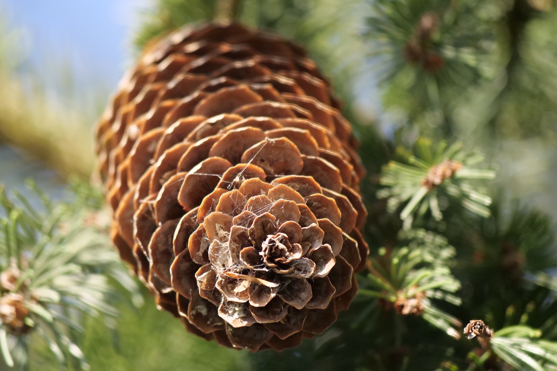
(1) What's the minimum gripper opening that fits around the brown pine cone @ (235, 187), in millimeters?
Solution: approximately 63 millimeters
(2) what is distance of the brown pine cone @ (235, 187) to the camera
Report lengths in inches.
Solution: approximately 7.4 inches
